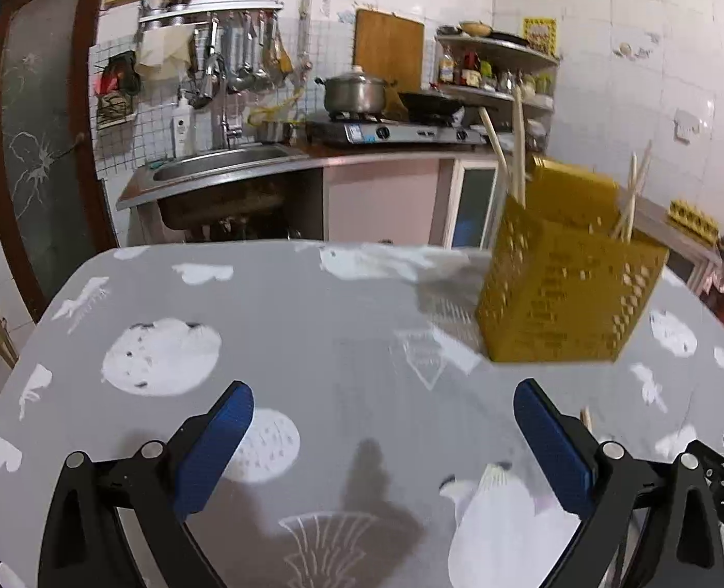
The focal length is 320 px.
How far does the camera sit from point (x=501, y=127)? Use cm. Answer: Somewhere near 168.4 centimeters.
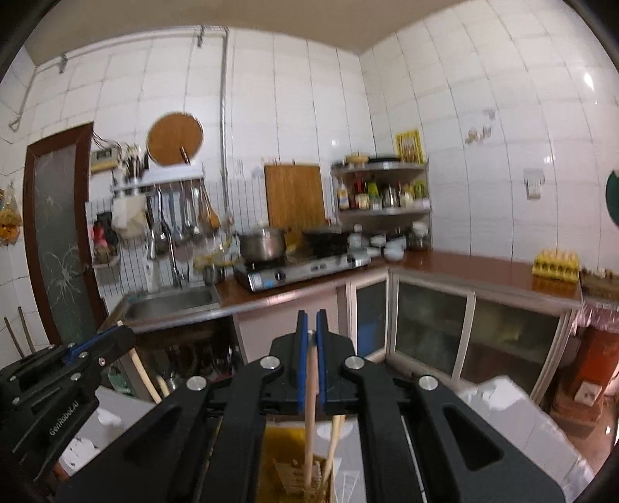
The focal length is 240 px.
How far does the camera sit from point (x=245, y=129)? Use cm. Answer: Somewhere near 140.9 centimeters.
